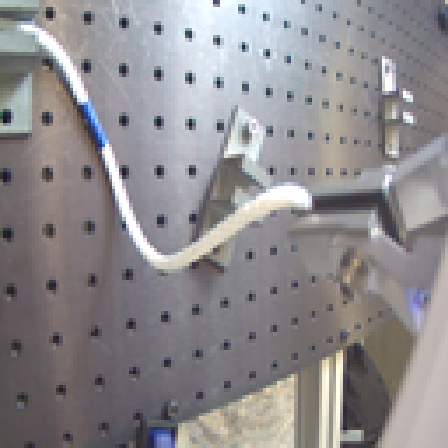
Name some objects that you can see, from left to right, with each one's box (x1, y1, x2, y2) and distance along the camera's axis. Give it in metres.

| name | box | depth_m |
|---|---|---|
| perforated metal board | [0, 0, 448, 448] | 0.206 |
| gray metal bracket | [0, 0, 38, 136] | 0.157 |
| gray metal bracket | [200, 108, 270, 270] | 0.236 |
| gray metal bracket | [382, 56, 416, 158] | 0.379 |

